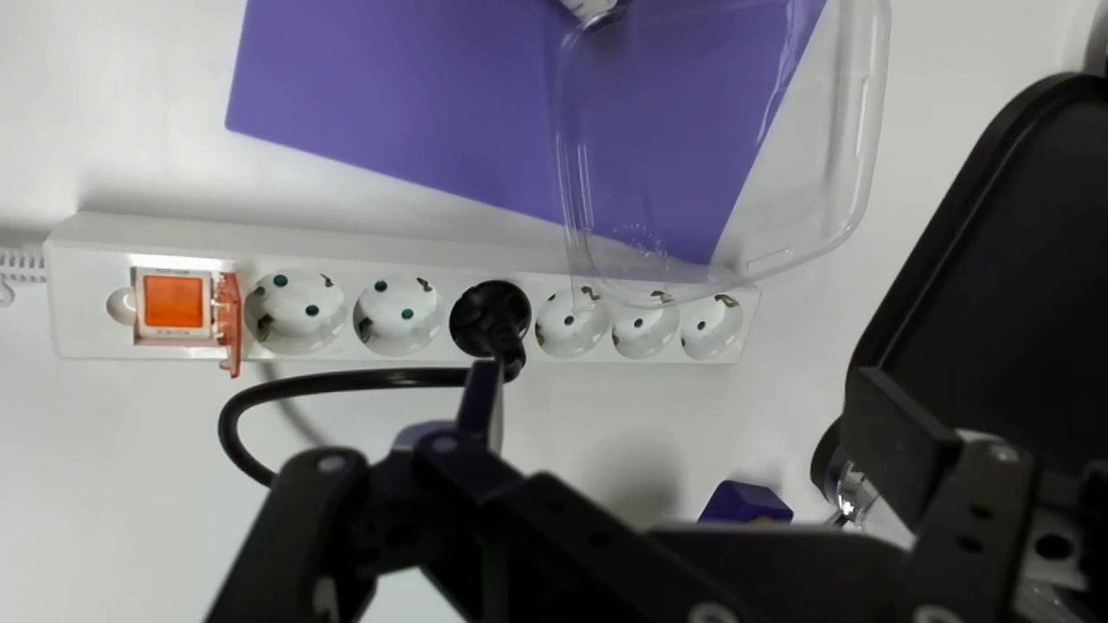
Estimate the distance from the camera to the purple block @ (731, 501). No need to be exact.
455 mm
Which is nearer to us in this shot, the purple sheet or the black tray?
the purple sheet
